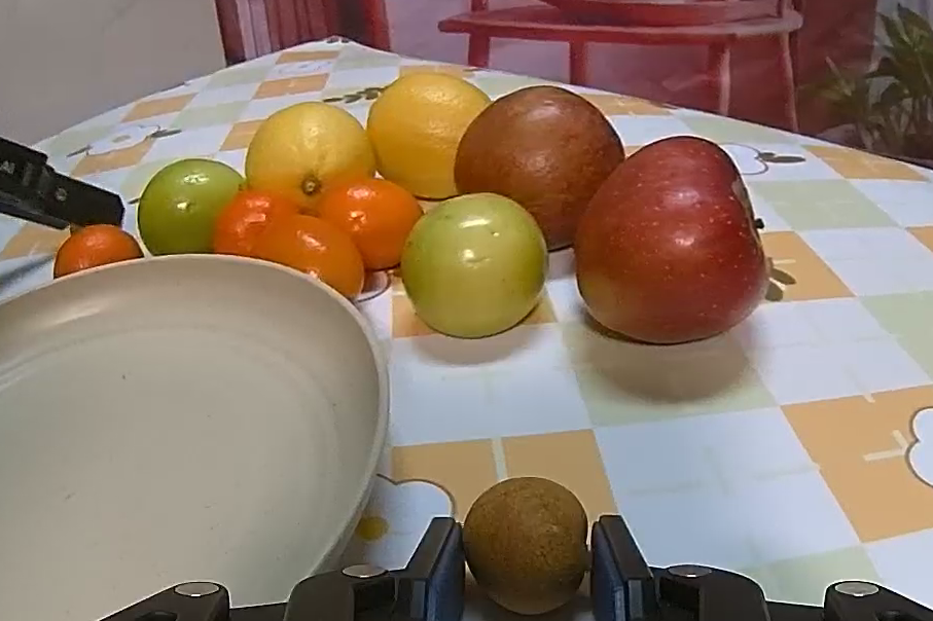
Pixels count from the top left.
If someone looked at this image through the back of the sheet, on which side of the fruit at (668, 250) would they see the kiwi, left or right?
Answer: right
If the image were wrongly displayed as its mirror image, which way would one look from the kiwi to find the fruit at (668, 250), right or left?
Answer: left
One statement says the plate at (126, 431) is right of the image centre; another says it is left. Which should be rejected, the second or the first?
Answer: the first
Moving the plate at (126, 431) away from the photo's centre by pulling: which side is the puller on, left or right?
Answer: left
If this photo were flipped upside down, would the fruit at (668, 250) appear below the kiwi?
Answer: yes
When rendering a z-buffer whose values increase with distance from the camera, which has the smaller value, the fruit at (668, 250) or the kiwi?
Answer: the kiwi
